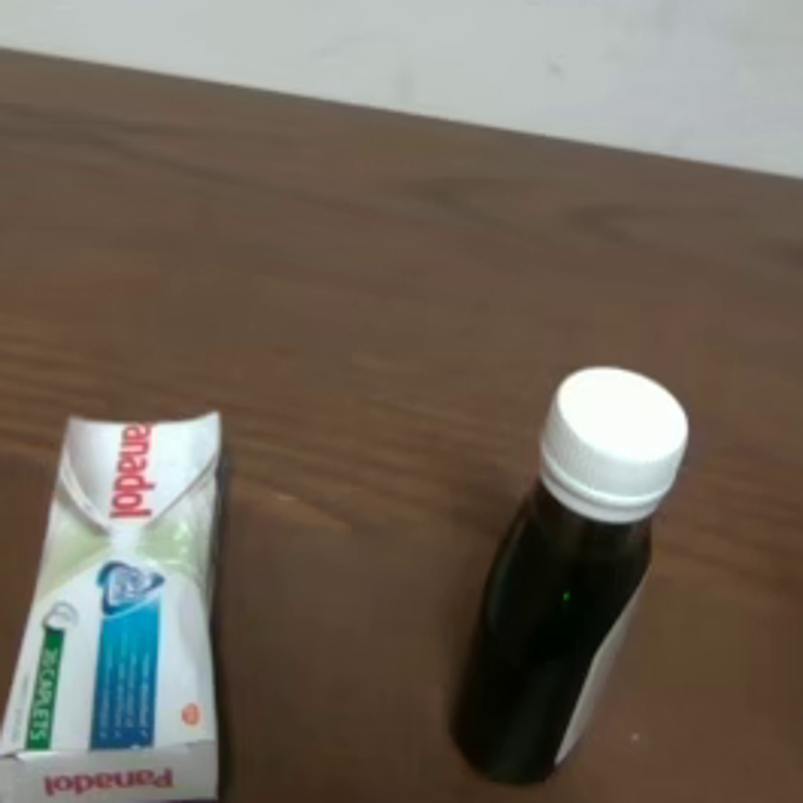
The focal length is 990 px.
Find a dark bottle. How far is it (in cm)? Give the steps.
Pixel: (571, 565)
Endpoints: (500, 552), (633, 602)
Size in the image = sqrt((633 - 500)**2 + (602 - 552)**2) = 142 px
Real size ~ 3.2 cm
Depth = focal length * real size / size in the image = 990 * 3.2 / 142 = 22.3 cm
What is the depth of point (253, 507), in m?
0.33
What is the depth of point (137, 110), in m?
0.60
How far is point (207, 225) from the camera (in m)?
0.49
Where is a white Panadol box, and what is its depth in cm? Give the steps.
Pixel: (113, 698)
Endpoints: (30, 608), (209, 610)
Size in the image = sqrt((209 - 30)**2 + (610 - 608)**2) = 179 px
Real size ~ 4.6 cm
Depth = focal length * real size / size in the image = 990 * 4.6 / 179 = 25.4 cm
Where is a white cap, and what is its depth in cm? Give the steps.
Pixel: (616, 422)
Endpoints: (589, 515), (636, 374)
Size in the image = sqrt((636 - 589)**2 + (515 - 374)**2) = 149 px
Real size ~ 3.4 cm
Depth = focal length * real size / size in the image = 990 * 3.4 / 149 = 22.6 cm
